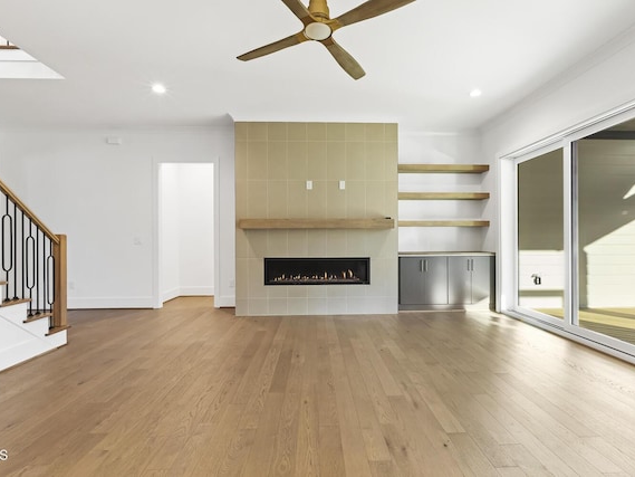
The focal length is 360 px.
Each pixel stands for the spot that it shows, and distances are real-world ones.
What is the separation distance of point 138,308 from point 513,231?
18.2 ft

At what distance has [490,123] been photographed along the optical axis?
5157mm

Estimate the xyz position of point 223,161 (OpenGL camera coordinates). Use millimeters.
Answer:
(-1422, 1172, -5529)

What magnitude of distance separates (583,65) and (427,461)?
12.1 feet

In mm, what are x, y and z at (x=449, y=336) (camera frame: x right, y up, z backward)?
(1383, -1029, -3743)

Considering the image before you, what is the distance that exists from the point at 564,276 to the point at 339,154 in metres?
3.02

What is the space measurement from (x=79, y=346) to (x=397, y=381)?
3.05 metres

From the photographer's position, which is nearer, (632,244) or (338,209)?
(632,244)

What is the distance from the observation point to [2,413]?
7.16 feet

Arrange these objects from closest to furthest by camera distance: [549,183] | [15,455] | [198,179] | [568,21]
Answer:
[15,455] → [568,21] → [549,183] → [198,179]

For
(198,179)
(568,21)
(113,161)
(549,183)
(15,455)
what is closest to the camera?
(15,455)

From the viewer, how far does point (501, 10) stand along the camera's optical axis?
257 centimetres

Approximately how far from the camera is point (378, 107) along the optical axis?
4.53m

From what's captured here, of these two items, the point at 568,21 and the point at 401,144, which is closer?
the point at 568,21

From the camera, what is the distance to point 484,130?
5394 millimetres

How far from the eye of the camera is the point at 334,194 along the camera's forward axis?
16.2 ft

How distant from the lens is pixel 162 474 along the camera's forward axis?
62.3 inches

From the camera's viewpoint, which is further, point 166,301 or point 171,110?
point 166,301

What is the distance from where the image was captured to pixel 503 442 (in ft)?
5.81

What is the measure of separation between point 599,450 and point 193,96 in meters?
4.63

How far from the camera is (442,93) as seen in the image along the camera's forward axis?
408 centimetres

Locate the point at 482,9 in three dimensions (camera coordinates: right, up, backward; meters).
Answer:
(1.19, 1.65, -2.56)

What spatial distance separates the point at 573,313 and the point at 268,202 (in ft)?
12.3
